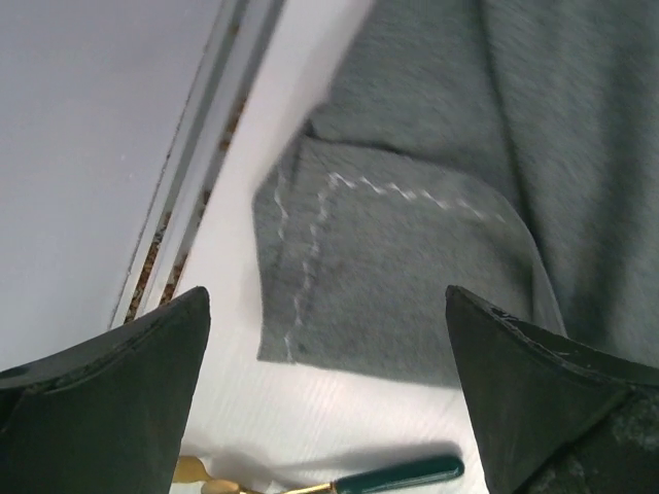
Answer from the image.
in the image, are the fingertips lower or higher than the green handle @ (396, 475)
higher
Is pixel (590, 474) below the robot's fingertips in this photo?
yes
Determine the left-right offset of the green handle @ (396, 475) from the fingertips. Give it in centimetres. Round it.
4 to the right
